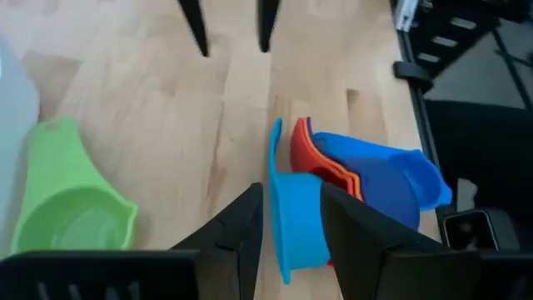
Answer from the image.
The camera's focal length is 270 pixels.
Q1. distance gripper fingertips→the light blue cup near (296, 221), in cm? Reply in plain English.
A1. 6.7 centimetres.

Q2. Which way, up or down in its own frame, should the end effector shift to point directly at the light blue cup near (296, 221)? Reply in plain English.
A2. Go down.

